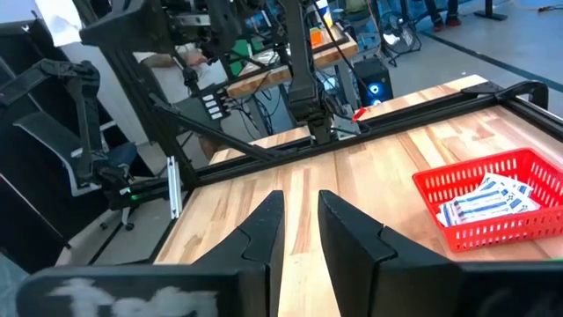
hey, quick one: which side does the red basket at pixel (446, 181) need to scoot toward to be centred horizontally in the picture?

left

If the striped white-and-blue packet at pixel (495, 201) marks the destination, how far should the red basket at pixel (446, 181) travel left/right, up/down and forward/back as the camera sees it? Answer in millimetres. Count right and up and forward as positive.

[+30, -19, -55]

